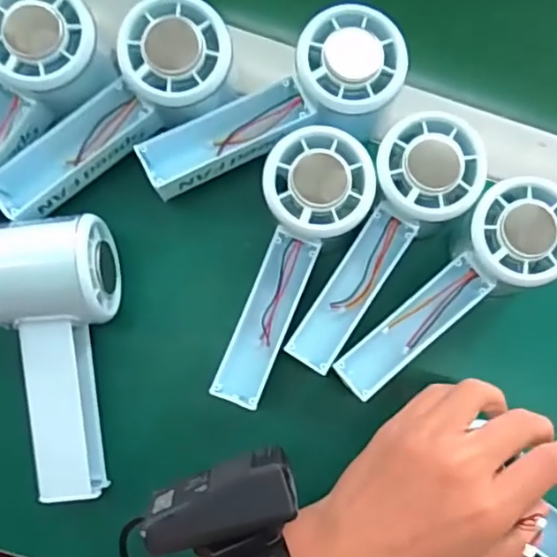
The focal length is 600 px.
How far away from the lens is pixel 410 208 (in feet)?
1.020

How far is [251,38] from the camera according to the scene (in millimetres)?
369

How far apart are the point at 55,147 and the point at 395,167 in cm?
18.8

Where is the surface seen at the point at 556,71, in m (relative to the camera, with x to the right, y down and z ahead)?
(0.506, -0.370, 1.081)

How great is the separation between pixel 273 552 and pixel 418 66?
3.576ft

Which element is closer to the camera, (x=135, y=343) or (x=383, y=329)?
(x=383, y=329)

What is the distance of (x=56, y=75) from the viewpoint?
328mm

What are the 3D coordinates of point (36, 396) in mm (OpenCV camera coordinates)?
(-130, 65, 330)

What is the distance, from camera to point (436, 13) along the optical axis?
3.719 ft

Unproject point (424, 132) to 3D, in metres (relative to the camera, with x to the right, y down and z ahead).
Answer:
(0.077, -0.075, 0.314)

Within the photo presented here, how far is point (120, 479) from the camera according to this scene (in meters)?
0.347

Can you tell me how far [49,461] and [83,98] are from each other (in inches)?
7.79

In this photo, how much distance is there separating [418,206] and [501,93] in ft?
3.108

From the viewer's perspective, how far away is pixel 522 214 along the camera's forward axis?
0.987ft

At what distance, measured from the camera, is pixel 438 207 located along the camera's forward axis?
30.9 centimetres

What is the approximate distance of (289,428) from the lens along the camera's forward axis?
35.4 centimetres

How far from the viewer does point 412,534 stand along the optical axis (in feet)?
0.828

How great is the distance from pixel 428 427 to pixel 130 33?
0.249 meters

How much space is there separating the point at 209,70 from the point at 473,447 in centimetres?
23.3
